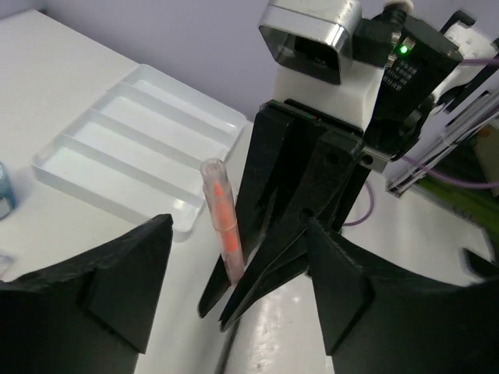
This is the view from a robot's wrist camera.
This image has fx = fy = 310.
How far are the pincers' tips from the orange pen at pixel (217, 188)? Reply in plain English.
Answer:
Distance is 5.0 centimeters.
